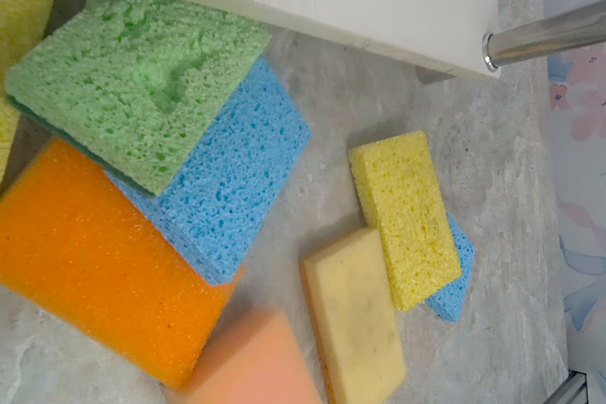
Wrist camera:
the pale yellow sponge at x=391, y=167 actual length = 12.0 cm.
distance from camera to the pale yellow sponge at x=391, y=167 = 35.2 cm.
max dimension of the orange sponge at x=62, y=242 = 11.3 cm.
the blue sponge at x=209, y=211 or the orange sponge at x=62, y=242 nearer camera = The orange sponge.
